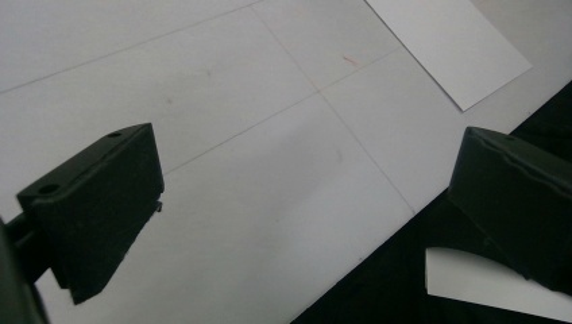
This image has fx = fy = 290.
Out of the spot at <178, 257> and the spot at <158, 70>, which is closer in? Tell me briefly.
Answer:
Should be the spot at <178, 257>.
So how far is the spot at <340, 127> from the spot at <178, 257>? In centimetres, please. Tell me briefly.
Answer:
Best guess: 13.0 cm.
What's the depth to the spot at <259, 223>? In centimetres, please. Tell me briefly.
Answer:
Roughly 16.9 cm from the viewpoint.
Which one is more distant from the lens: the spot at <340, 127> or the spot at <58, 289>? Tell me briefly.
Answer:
Probably the spot at <340, 127>.
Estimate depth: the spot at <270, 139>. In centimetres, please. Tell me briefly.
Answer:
19.0 cm from the camera.
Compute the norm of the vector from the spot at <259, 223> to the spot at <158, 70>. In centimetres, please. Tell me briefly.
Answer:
approx 12.0 cm
